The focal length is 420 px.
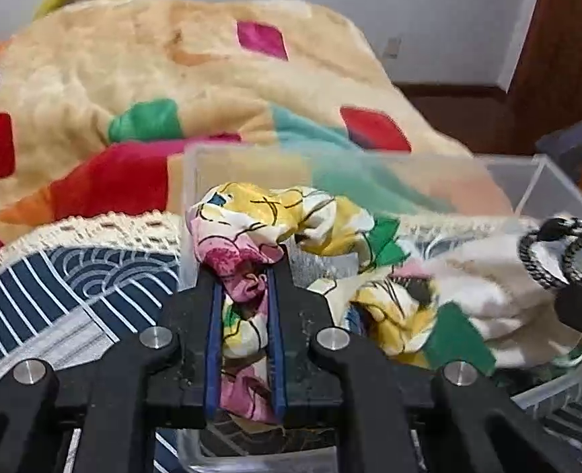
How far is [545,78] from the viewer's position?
172.4 centimetres

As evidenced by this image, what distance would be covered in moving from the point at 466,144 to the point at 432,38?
528 millimetres

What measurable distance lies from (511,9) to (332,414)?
91.85 inches

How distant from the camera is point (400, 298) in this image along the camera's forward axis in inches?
4.59

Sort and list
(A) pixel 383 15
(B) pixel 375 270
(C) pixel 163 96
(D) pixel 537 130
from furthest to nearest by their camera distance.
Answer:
(D) pixel 537 130 > (A) pixel 383 15 > (C) pixel 163 96 > (B) pixel 375 270

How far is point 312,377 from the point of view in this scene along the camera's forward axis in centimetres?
7.6

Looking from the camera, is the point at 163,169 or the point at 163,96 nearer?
the point at 163,169

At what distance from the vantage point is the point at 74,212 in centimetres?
37.1

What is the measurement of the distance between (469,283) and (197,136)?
362 mm

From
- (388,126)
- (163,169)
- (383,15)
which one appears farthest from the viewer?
(383,15)

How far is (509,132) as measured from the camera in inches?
71.67

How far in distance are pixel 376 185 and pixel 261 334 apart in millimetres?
162

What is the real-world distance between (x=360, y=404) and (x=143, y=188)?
0.33 m

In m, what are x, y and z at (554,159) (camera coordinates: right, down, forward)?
(1.118, -0.259, 1.467)

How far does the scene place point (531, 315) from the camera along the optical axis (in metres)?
0.17

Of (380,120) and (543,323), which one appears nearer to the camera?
(543,323)

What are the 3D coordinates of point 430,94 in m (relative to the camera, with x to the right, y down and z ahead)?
(0.724, -0.687, 1.925)

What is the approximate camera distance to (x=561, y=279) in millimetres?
141

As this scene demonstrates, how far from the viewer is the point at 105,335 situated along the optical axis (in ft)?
0.62

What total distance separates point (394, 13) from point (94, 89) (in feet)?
4.82

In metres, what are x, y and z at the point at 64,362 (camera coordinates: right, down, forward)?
(-0.106, 0.067, 0.173)

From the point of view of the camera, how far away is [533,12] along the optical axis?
165.9 centimetres
